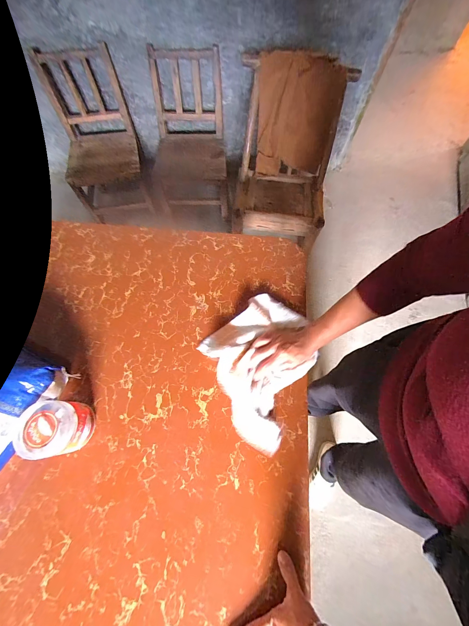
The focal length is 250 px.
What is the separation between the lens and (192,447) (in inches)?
18.30

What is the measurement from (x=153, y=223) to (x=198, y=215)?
28.0 centimetres

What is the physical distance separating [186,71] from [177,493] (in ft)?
4.813

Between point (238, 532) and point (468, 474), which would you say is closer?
point (468, 474)

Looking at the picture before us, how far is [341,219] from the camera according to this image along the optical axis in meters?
1.436

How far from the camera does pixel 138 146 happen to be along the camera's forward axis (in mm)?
1226

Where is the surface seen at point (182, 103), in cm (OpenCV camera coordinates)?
(-23.9, -96.6, 114.4)

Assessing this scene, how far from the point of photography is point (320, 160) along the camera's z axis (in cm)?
106.9

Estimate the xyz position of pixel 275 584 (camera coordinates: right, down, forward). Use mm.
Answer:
(65, 426, 390)

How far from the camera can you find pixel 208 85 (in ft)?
3.599

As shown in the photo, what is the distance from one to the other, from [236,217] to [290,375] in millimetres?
796

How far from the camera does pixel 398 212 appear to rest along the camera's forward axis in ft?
4.792

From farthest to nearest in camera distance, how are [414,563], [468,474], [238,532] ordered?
[414,563] → [238,532] → [468,474]

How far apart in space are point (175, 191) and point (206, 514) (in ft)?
4.196

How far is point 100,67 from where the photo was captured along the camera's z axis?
106.5 cm

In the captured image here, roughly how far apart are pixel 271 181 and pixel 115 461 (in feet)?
3.846

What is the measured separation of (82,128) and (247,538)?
1.802 m

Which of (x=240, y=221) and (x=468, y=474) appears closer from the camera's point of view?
(x=468, y=474)

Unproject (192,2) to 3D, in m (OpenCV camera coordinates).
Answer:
(-0.155, -1.131, 0.905)

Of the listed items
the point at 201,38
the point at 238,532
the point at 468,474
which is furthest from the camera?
the point at 201,38

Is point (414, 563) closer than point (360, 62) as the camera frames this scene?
Yes

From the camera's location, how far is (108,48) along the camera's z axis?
3.327 feet

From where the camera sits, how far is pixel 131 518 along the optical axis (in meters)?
0.425
